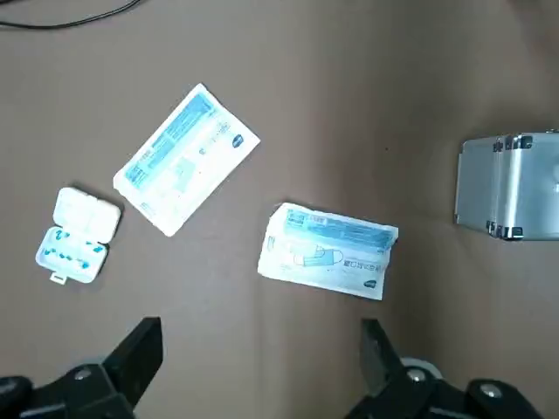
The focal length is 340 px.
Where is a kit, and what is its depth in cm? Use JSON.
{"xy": [511, 185], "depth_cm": 49.0}
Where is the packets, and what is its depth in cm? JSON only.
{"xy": [327, 251], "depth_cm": 63.3}
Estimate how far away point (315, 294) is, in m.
0.656
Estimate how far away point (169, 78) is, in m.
0.598
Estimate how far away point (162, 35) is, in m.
0.589
